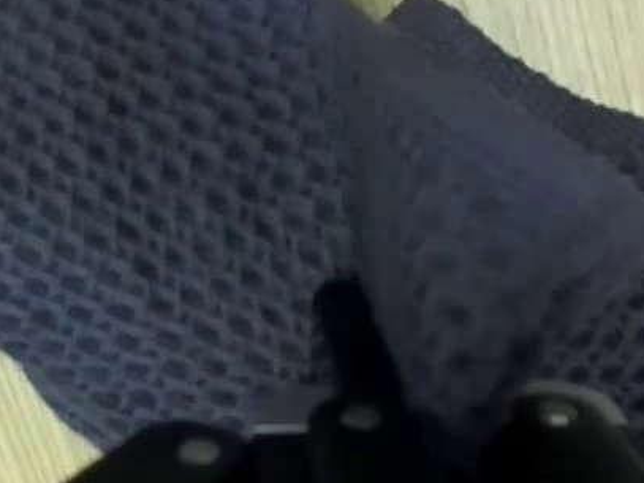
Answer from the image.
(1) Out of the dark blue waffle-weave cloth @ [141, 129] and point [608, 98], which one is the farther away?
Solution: point [608, 98]
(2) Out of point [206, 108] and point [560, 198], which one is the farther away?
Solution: point [206, 108]
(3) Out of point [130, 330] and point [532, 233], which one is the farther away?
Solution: point [130, 330]
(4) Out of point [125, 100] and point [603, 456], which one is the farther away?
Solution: point [125, 100]
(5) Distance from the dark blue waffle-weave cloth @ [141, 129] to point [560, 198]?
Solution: 6.0 centimetres
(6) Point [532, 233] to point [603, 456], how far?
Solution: 2.9 centimetres
